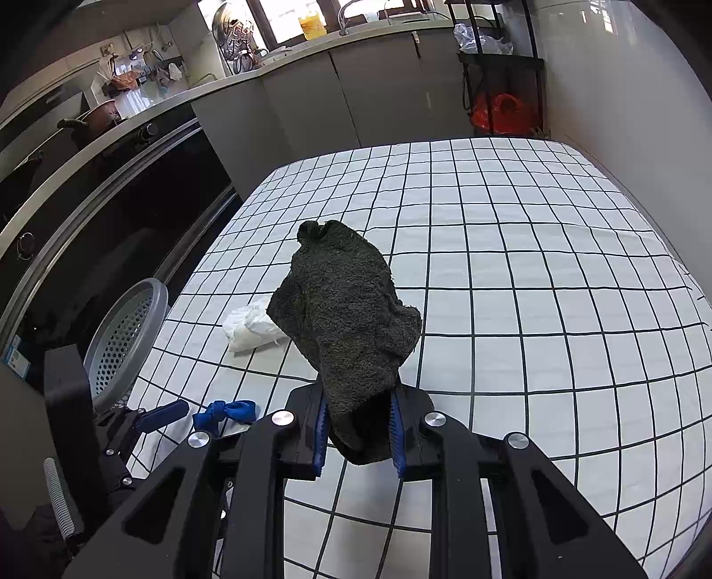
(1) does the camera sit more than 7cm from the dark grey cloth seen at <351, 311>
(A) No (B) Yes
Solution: B
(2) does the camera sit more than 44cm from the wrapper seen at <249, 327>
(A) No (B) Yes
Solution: A
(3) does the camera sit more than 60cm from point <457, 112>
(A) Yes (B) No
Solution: A
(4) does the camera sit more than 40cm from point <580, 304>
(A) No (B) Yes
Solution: A
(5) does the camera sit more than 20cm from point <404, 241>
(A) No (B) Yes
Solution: B
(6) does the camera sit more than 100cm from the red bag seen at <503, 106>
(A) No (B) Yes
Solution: A
